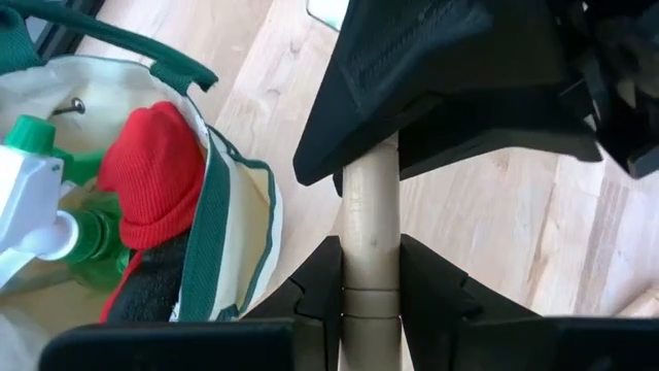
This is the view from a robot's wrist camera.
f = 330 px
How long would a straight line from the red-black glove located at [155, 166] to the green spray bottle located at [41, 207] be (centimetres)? 5.6 cm.
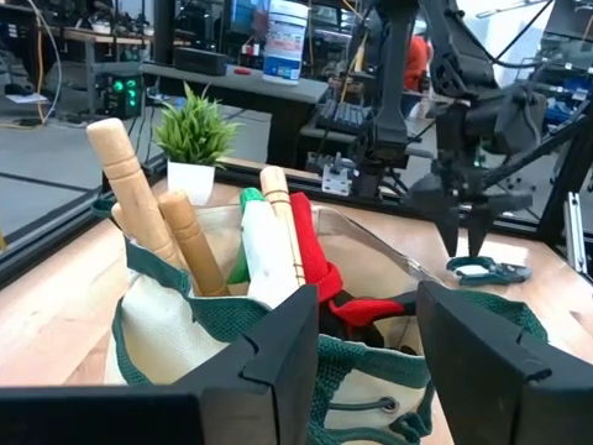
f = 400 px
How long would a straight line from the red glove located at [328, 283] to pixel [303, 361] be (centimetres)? 18.3 cm.
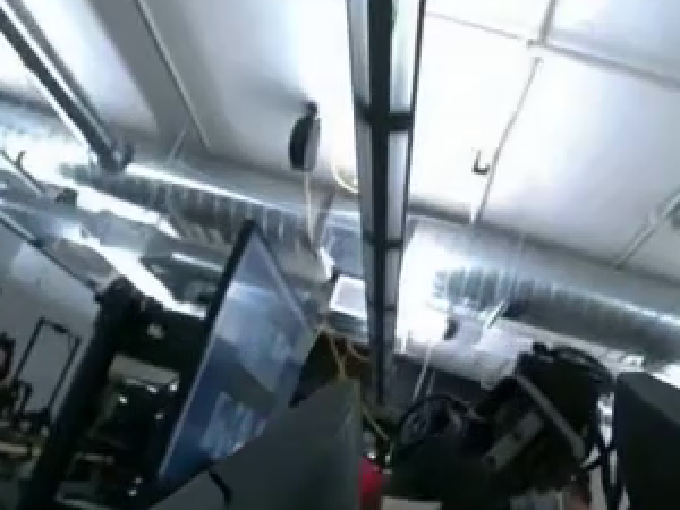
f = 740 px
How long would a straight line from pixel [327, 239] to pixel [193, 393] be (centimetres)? 374.4 cm.
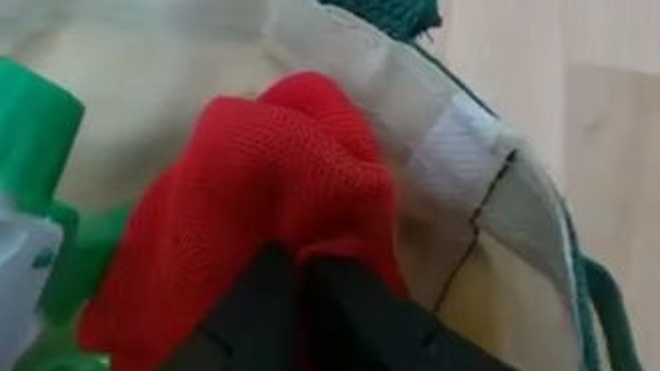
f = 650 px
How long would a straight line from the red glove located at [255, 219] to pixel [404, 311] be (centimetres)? 2.8 cm.
